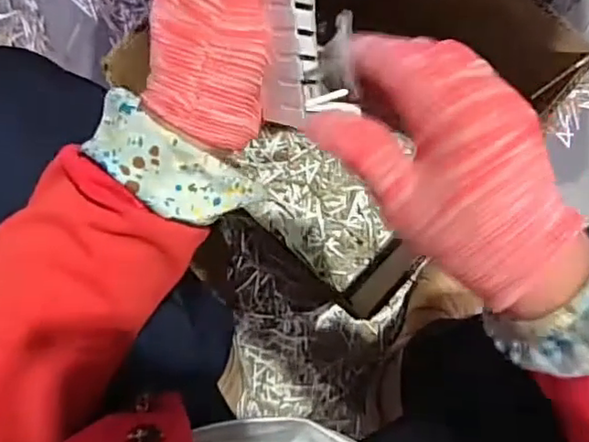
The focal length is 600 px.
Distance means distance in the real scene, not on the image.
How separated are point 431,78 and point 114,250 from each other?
0.576ft

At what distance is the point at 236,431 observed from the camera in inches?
15.48

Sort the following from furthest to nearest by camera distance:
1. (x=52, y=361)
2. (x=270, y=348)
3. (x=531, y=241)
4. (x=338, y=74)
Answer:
(x=270, y=348)
(x=52, y=361)
(x=338, y=74)
(x=531, y=241)

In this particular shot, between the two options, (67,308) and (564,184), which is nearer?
(67,308)

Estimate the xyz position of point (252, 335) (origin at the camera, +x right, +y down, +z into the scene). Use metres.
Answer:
(-0.048, 0.135, 0.741)

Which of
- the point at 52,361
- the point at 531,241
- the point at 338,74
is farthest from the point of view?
the point at 52,361

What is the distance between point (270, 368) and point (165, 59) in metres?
0.530

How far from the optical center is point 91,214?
0.284 m

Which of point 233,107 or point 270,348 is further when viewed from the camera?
point 270,348

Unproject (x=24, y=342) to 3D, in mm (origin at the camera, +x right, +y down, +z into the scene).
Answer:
(-126, 56, 295)

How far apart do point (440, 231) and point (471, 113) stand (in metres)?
0.051

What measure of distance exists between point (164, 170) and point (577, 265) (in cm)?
18.9

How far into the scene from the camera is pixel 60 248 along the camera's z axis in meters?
0.295

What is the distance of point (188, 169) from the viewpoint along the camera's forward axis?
288mm

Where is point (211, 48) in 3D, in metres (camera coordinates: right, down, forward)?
(-0.036, -0.078, 0.262)

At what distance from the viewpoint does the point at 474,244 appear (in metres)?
0.244

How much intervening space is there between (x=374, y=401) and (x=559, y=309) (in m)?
0.475

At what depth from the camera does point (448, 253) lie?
0.249 m

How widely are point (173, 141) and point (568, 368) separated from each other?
197 millimetres

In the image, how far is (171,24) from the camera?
0.264 metres

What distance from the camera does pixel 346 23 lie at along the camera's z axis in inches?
10.35

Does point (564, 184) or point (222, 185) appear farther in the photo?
point (564, 184)

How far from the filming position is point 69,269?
295 mm
